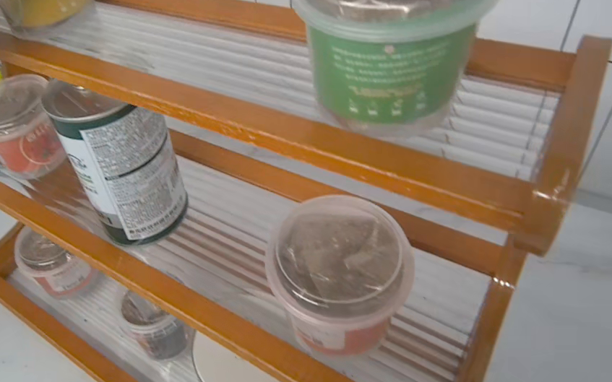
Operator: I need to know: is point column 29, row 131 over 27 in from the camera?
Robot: No
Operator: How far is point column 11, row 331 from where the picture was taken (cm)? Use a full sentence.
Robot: The camera sees point column 11, row 331 at a depth of 48.8 cm.
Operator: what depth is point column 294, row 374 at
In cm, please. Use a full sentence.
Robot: The estimated depth of point column 294, row 374 from the camera is 29.2 cm.
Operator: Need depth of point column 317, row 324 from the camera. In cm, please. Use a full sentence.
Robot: In camera coordinates, point column 317, row 324 has a depth of 26.2 cm.
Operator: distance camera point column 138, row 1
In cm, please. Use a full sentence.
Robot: Point column 138, row 1 appears at a camera distance of 32.9 cm.
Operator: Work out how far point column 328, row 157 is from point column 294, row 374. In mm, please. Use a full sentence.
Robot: Between point column 328, row 157 and point column 294, row 374, the distance is 138 mm.
